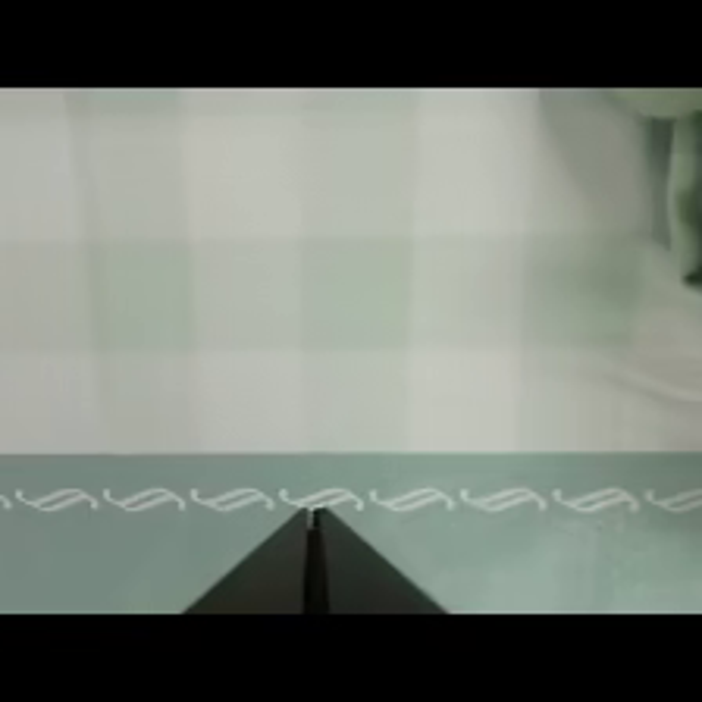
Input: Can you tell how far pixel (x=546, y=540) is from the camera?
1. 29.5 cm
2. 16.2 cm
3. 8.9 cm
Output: 1
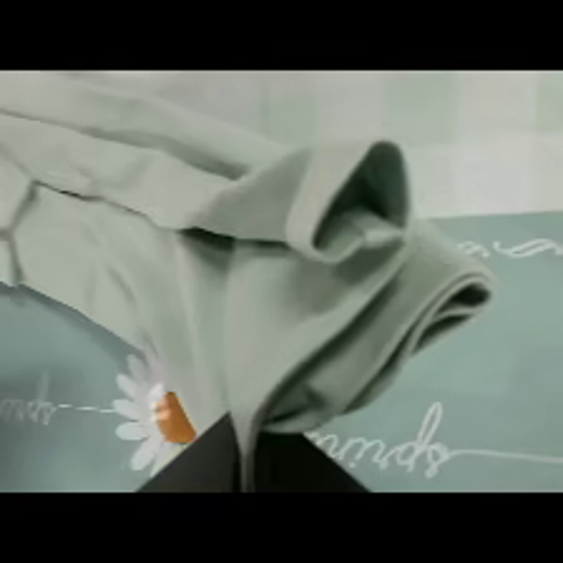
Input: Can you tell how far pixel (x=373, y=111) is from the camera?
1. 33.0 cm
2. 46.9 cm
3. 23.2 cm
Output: 1
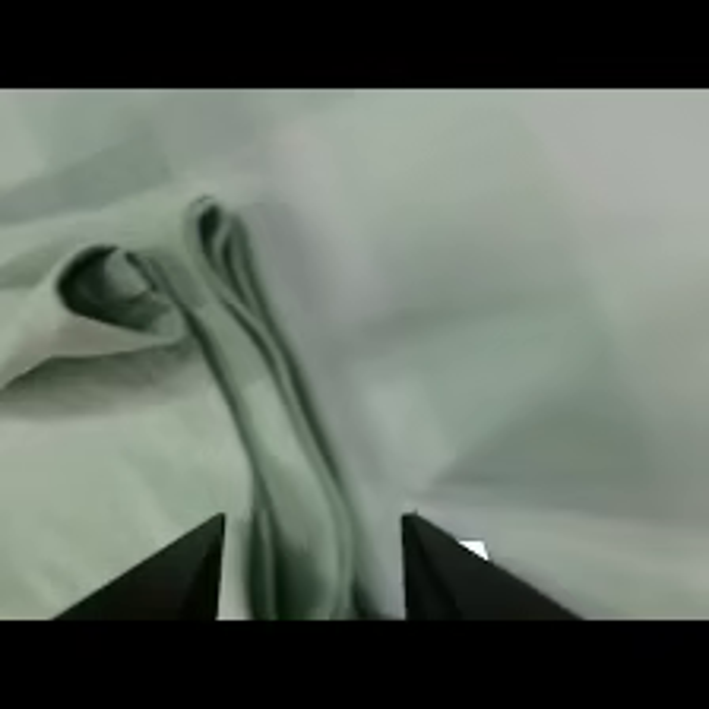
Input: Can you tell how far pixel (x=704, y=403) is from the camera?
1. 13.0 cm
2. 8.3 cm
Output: 1
